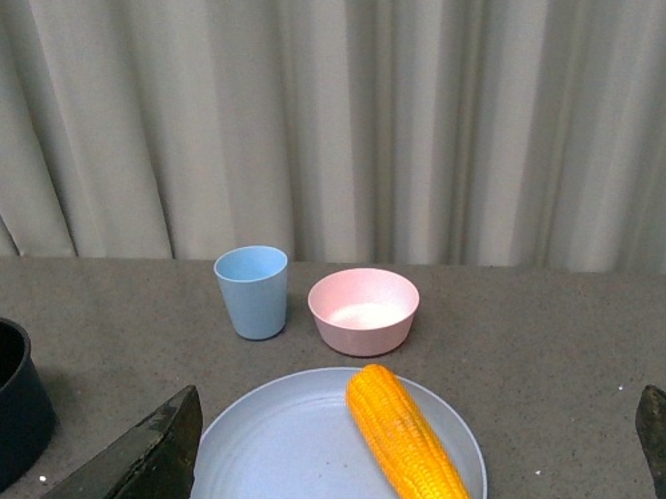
distance camera to the corn @ column 413, row 450 (millimetres) = 374
distance camera to the spot at column 433, row 322 (millimetres) = 603
distance camera to the spot at column 235, row 484 (millimetres) = 406
distance camera to the spot at column 298, row 435 (millimetres) = 448
distance camera to the spot at column 519, row 330 (millimetres) = 580
distance camera to the spot at column 211, row 119 (millimetres) = 659
